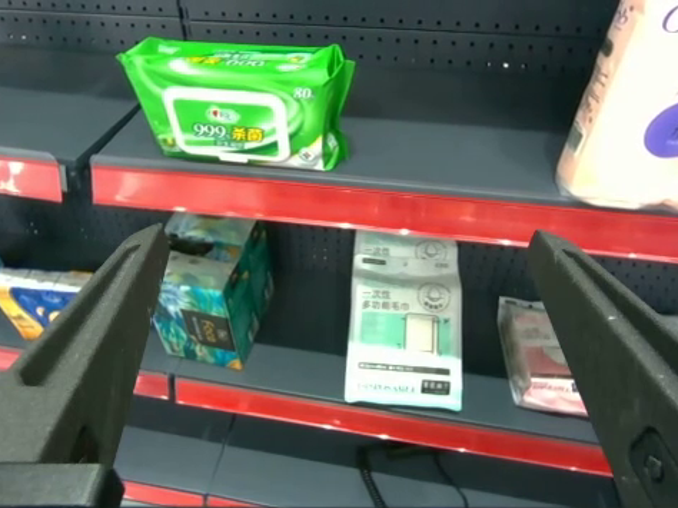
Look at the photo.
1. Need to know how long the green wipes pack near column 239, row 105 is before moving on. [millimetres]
180 mm
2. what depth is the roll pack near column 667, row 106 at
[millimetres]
349 mm
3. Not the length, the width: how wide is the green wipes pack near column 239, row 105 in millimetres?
101 mm
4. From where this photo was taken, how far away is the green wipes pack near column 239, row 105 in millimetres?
397 mm
